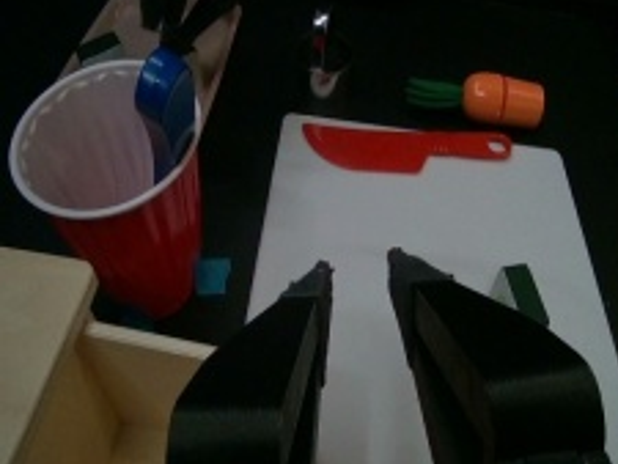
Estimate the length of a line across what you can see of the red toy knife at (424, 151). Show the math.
Actual span ≈ 17.7 cm
Edge pixels: (310, 146), (508, 155)
Span in the image = √((508 - 310)² + (155 - 146)²) = 198 px
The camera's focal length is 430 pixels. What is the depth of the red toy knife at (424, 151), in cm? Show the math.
Distance = focal length × actual span / span in the image = 430 × 17.7 / 198 = 38.4 cm
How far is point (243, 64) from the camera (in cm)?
42.4
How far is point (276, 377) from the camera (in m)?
0.08
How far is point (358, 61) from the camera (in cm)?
43.9
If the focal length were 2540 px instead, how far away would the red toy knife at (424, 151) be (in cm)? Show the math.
Distance = focal length × actual span / span in the image = 2540 × 17.7 / 198 = 227.1 cm
